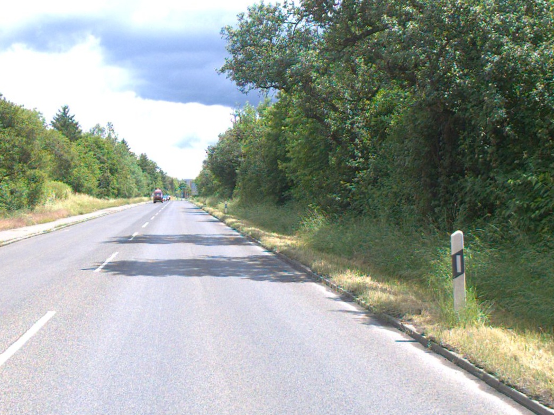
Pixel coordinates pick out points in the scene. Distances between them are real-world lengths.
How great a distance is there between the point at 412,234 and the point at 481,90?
359 cm

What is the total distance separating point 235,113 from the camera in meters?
76.4

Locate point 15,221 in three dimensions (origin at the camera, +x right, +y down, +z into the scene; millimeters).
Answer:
(-12924, 653, 41308)

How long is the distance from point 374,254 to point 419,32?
5534 mm

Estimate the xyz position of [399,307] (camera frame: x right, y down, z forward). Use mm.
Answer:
(1554, 1219, 11124)

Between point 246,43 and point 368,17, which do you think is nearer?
point 368,17

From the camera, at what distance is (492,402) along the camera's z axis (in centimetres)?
662

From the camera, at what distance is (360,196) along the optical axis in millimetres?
30303

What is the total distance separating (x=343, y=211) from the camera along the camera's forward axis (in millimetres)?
30671

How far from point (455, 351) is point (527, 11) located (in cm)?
1033

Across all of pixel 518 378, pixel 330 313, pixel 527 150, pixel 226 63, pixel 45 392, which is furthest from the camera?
pixel 226 63

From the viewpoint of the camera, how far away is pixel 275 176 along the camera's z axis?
2050 inches

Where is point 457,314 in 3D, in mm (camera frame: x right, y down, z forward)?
(1956, 1113, 9540)

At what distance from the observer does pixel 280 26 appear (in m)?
31.7

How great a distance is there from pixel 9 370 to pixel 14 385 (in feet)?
2.05

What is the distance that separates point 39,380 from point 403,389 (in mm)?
2956

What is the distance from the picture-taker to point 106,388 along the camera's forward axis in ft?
22.3

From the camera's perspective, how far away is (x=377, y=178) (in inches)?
1179

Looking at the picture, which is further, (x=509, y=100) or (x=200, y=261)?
(x=200, y=261)

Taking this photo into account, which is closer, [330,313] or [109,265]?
[330,313]

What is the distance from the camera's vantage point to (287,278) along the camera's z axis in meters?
16.0

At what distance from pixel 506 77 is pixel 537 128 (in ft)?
4.16

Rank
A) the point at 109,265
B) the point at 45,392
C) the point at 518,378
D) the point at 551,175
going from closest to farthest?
1. the point at 45,392
2. the point at 518,378
3. the point at 551,175
4. the point at 109,265
